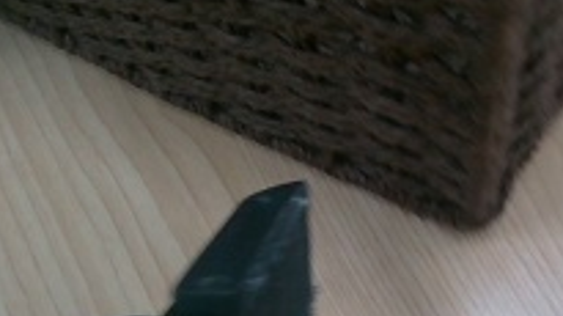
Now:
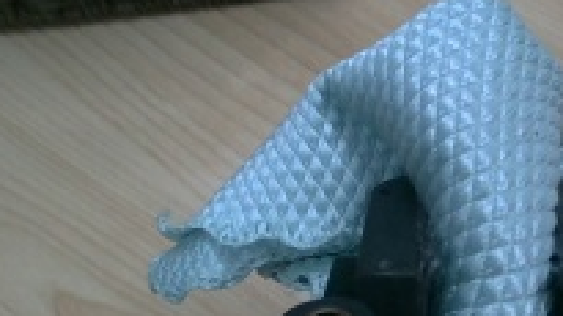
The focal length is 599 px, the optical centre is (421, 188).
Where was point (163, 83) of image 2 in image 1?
out of view
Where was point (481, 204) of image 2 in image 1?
out of view
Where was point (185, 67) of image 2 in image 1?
out of view
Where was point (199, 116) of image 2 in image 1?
out of view
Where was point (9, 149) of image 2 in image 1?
out of view
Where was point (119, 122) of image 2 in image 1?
out of view
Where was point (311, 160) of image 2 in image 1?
out of view
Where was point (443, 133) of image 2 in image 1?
out of view
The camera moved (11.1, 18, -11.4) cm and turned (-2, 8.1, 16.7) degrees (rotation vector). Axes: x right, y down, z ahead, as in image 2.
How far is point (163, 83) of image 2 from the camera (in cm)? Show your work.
Same point in image 1: out of view, so can't triangulate
Depth by eye: about 23.7 cm
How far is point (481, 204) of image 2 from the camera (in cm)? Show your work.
Same point in image 1: out of view, so can't triangulate
Depth by eye: about 8.1 cm
